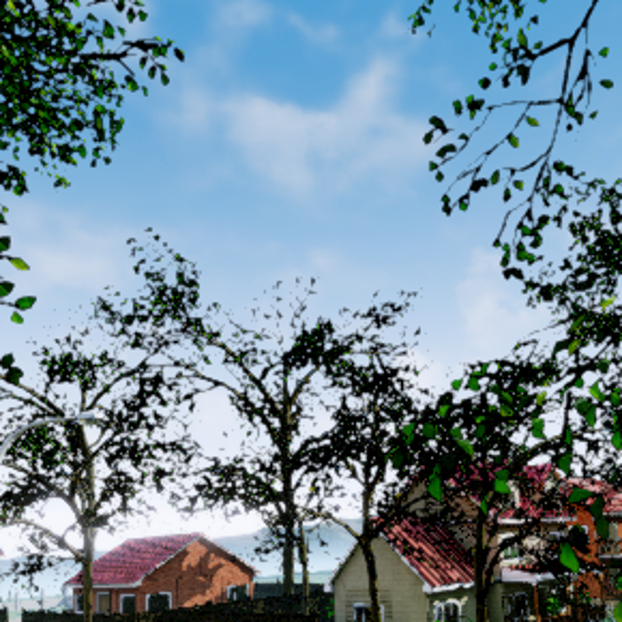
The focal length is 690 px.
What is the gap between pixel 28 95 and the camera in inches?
629

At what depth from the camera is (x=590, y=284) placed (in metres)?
18.9

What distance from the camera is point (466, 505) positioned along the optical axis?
1361 inches

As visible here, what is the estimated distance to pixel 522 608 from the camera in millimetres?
34135

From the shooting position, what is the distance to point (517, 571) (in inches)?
1245

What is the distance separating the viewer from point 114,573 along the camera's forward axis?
48125 mm

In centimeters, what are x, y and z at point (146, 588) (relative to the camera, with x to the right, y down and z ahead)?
(-1135, 1957, 4548)

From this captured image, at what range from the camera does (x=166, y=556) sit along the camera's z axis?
47074 mm

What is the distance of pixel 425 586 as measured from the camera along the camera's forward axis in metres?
29.2

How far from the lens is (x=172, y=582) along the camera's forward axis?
4695 centimetres
